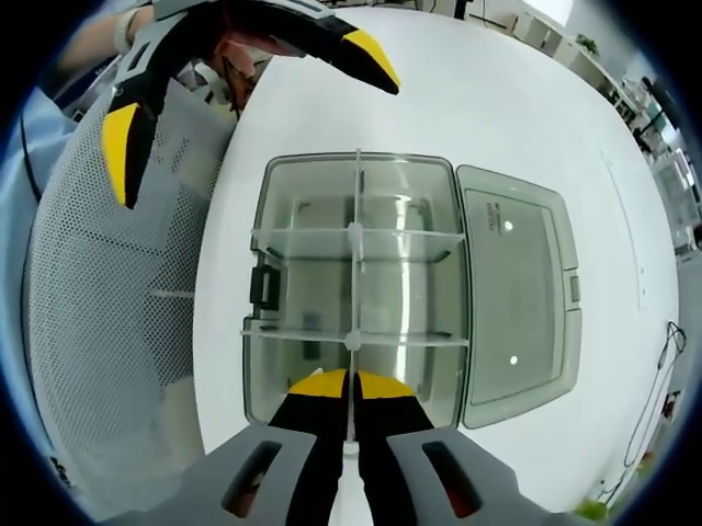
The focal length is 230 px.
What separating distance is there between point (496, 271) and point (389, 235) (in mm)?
77

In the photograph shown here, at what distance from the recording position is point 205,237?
0.173m

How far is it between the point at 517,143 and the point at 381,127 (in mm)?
154

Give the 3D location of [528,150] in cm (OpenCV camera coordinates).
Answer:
(19.5, -13.0, 17.6)

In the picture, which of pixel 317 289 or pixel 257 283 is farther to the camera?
pixel 317 289

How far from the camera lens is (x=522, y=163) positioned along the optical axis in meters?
0.172

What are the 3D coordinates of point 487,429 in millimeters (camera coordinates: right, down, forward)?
(108, 128, 127)

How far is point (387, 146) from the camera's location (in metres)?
0.181

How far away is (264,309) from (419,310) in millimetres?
99

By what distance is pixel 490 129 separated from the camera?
183 mm

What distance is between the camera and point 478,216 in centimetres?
13.4

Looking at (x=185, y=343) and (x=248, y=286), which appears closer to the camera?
(x=248, y=286)

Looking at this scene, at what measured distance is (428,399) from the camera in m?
0.135

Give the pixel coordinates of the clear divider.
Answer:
(354, 274)

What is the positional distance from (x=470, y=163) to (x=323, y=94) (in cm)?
17.1

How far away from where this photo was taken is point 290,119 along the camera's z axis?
0.643 feet

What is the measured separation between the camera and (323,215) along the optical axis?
168mm

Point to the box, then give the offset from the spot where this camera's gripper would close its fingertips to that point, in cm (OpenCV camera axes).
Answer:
(516, 285), offset (10.5, -5.0, 0.0)
